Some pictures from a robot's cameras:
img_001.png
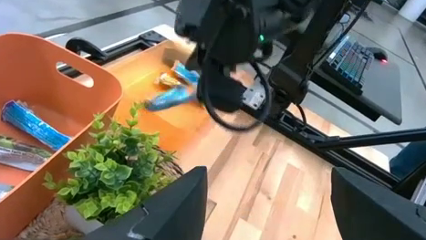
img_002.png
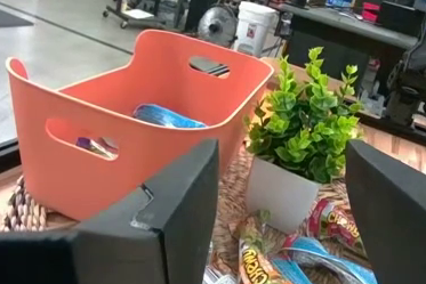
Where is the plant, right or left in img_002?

Right.

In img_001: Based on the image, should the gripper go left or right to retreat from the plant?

Right.

